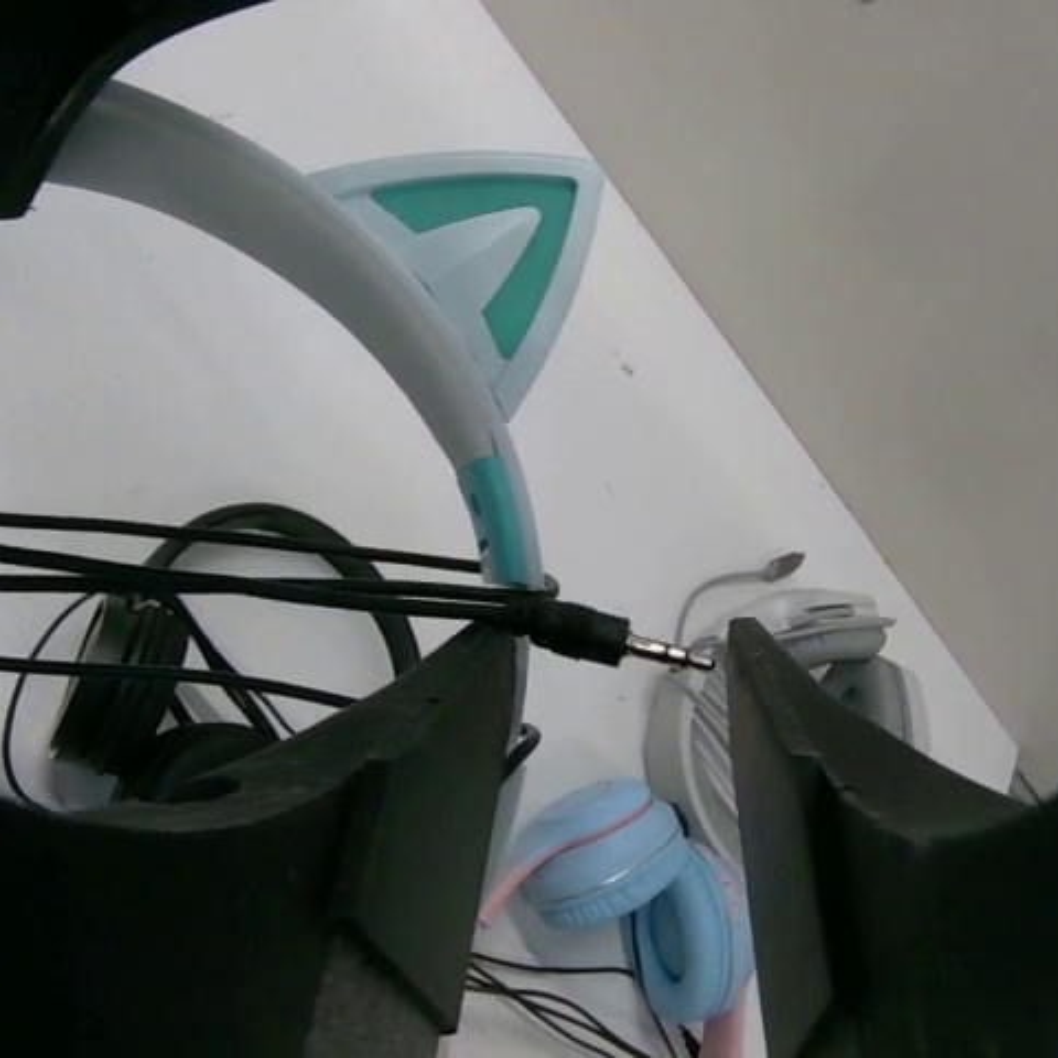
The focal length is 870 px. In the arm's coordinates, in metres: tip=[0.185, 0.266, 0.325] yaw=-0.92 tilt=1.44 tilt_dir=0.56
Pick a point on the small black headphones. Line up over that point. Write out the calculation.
Small black headphones: at (106, 732)
Where the gripper would land: (193, 866)
Gap right in the picture ≈ -0.052 m
Gap up in the picture ≈ 0.034 m
Picture right, in the arm's axes = (cos(yaw), sin(yaw)) = (cos(-0.92), sin(-0.92)) = (0.606, -0.796)
Picture up, in the arm's axes = (-sin(yaw), cos(yaw)) = (0.796, 0.606)
Move = gap right * picture right + gap up * picture up = -0.052 * (0.606, -0.796) + 0.034 * (0.796, 0.606) = (-0.004, 0.062) m
New position = tip + move = (0.185, 0.266) + (-0.004, 0.062) = (0.181, 0.328) m
Length of the move = sqrt((-0.004)^2 + 0.062^2) = 0.062 m
Already lined up (within 0.02 m)? 0.062 >= 0.02, so no
